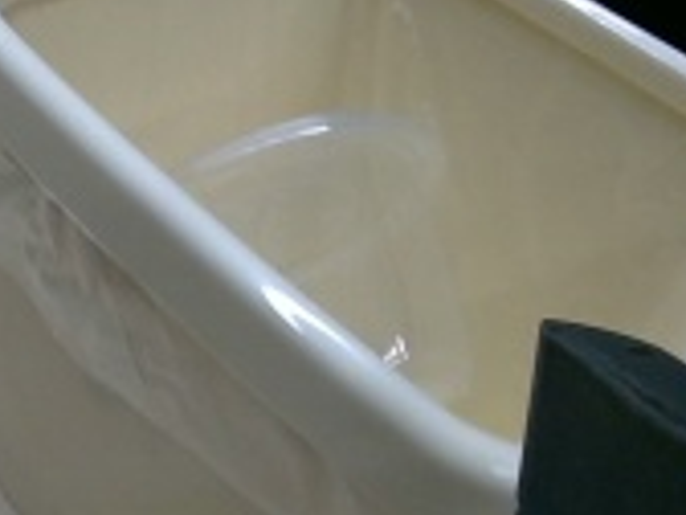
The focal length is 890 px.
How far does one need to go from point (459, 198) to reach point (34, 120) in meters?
0.16

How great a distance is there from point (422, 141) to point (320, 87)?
3.6 centimetres

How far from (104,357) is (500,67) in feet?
0.50

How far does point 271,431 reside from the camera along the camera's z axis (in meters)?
0.14

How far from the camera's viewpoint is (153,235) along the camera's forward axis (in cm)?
14.1

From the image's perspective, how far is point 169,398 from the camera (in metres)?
0.16

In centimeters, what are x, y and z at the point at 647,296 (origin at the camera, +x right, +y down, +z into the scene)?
(7.8, 1.1, 25.2)

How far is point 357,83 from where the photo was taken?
0.951 ft

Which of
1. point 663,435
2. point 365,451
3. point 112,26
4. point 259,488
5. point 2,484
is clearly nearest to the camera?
point 663,435

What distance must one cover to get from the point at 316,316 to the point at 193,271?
2.1 centimetres

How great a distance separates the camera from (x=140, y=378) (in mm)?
161

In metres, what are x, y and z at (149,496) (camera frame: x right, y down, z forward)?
(-0.042, 0.052, 0.187)

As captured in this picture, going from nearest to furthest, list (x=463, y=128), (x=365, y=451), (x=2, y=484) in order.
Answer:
1. (x=365, y=451)
2. (x=2, y=484)
3. (x=463, y=128)

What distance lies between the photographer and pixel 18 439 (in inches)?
8.90

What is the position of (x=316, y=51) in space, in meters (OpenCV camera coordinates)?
(-0.009, -0.064, 0.283)

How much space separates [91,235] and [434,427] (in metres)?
0.07

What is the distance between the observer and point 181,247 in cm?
13.9

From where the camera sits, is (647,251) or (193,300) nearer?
(193,300)

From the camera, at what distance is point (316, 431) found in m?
0.13

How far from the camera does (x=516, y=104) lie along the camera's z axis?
0.27 metres

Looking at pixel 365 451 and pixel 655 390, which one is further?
pixel 365 451

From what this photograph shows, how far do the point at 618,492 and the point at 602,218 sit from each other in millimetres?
181

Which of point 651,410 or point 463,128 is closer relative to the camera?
point 651,410
